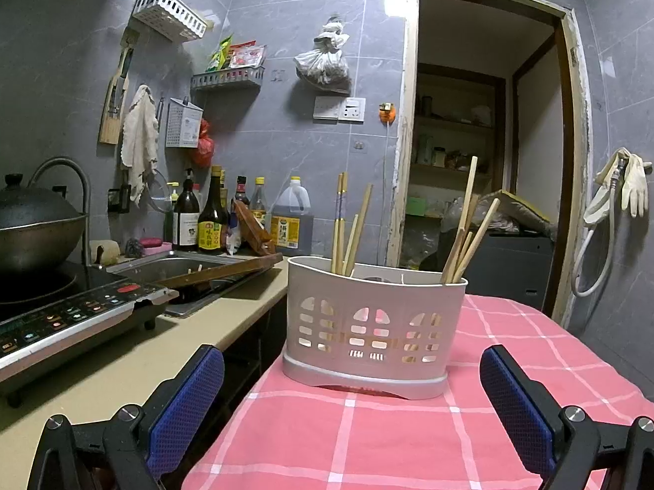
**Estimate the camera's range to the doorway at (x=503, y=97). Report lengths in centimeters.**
About 191.3 centimeters.

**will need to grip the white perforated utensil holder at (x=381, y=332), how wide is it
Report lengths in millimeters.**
About 175 millimeters.

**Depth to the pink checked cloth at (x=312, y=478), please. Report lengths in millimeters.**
About 178 millimeters.

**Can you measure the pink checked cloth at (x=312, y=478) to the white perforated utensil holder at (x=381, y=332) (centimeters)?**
About 15.2 centimeters.

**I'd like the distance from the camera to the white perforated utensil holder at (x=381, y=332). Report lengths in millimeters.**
About 288 millimeters.

